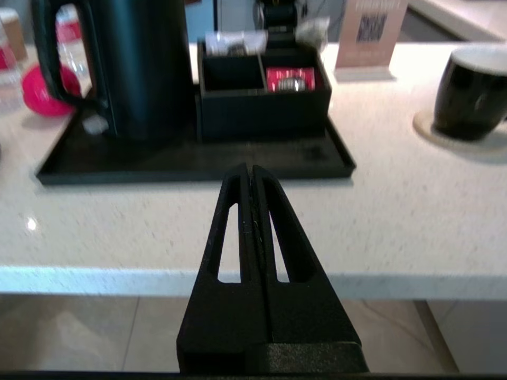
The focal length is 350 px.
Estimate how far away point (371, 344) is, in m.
1.10
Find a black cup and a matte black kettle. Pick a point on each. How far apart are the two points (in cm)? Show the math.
Black cup: pixel (473, 89), depth ~ 39.6 cm
Matte black kettle: pixel (146, 69), depth ~ 39.5 cm
Difference across the image ~ 38.1 cm
Depth difference = 39.6 - 39.5 = 0.1 cm
Straight-line distance = sqrt(difference across the image**2 + depth difference**2) = sqrt(38.1**2 + 0.1**2) = 38.1 cm
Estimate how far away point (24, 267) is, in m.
0.31
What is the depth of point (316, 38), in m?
0.46
